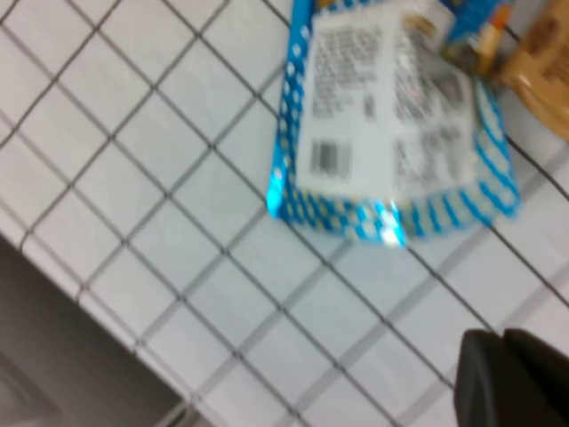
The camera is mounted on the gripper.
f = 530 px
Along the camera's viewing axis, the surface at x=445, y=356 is 38.5 centimetres out.
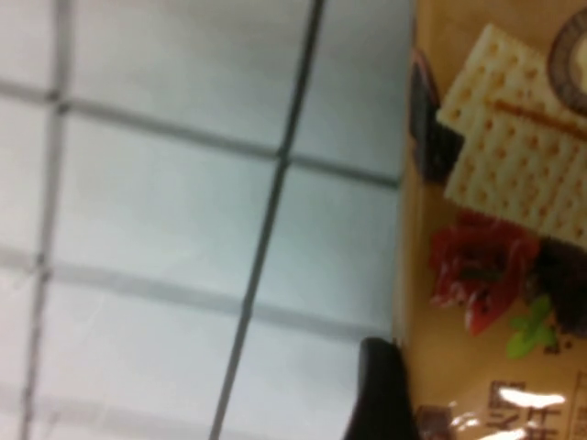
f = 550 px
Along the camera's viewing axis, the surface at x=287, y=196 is 16.0 centimetres out.
